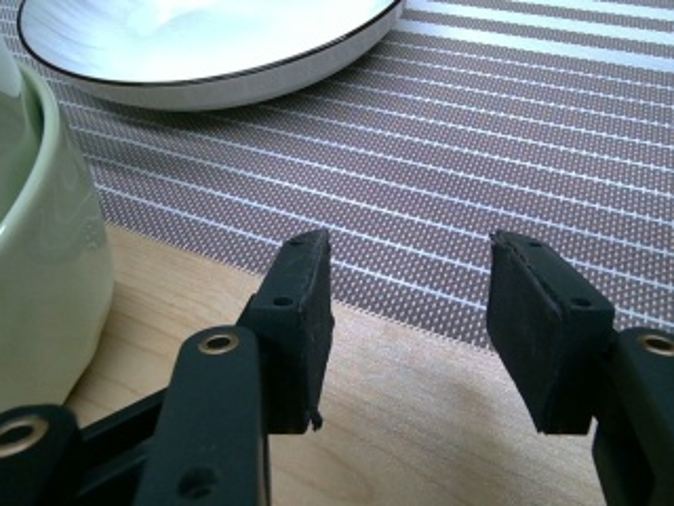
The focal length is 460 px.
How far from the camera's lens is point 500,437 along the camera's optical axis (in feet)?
0.362

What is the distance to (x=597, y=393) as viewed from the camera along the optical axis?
7.1 centimetres

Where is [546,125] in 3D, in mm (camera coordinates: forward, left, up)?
(174, -83, 50)

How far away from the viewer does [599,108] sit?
6.92 inches

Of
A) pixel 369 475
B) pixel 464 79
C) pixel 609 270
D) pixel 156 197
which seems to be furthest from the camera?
pixel 464 79

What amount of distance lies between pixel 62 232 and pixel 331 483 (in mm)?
86

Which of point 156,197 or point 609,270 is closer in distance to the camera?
point 609,270

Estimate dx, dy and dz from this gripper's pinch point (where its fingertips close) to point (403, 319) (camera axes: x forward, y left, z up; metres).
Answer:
(0.022, -0.002, -0.013)

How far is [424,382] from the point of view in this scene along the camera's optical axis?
0.121 metres

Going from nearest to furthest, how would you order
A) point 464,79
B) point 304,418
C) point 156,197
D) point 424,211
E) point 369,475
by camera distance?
point 304,418
point 369,475
point 424,211
point 156,197
point 464,79

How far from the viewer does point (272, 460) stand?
0.115 meters

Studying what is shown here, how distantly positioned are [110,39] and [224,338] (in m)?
0.222

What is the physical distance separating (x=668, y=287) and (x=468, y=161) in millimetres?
77

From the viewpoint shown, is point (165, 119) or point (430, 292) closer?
point (430, 292)

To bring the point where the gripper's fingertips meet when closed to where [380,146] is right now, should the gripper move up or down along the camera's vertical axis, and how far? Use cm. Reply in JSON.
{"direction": "up", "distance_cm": 4.8}

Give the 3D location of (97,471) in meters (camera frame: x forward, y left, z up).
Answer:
(0.061, 0.030, -0.028)

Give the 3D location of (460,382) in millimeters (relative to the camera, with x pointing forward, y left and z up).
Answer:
(120, -33, -35)

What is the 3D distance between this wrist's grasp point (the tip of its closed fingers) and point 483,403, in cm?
3.8

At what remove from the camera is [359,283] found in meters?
0.142

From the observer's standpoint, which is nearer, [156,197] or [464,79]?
[156,197]

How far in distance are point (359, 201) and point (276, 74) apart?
5.4 cm

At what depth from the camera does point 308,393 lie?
77 millimetres

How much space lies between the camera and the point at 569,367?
7.1cm

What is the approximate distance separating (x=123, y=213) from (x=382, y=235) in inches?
3.76

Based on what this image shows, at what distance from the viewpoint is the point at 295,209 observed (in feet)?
0.537

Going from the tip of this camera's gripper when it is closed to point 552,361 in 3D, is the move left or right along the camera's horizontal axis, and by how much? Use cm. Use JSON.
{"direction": "right", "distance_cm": 1.7}
